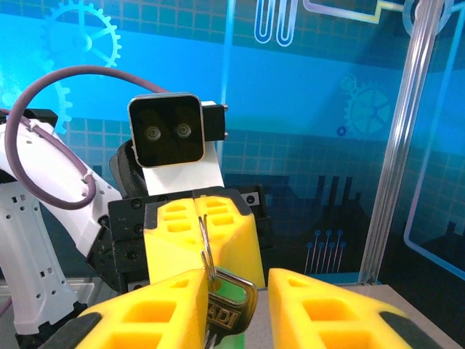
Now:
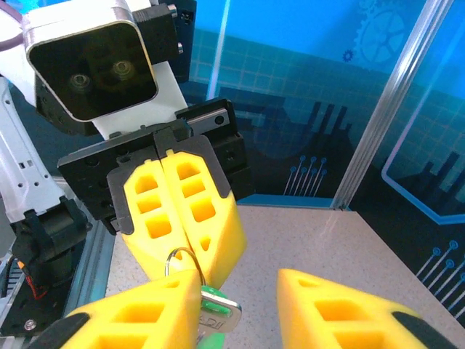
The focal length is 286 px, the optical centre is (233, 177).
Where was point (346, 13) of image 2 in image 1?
[331, 96]
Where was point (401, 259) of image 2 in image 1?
[454, 339]
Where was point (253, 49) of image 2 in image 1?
[252, 137]
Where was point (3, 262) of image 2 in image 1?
out of view
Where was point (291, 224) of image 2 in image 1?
hidden
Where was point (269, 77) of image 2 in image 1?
[270, 159]
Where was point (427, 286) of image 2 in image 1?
out of view
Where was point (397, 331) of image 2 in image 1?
on the gripper
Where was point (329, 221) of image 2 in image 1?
hidden
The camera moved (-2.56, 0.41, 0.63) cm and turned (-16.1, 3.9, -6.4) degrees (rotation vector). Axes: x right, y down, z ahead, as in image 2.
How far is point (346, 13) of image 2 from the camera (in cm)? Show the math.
In image 1: (331, 96)
Lens distortion: small
With the camera's turn undone = (331, 96) rotated by (16.1, -3.9, 6.4) degrees = (334, 15)
Disparity in x = 334 - 346 = -12 px
Pixels from centre = 334 - 233 = 101 px
Depth = (focal length * move right - pixels from centre * move ahead) / disparity = (286 * (-2.56) - 101 * 0.63) / (-12) = (-732.16 - 63.63) / (-12) = -795.79 / (-12) = 66.3 cm
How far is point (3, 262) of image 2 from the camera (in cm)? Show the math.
In image 1: out of view, so can't triangulate
Estimated depth ~ 47.4 cm
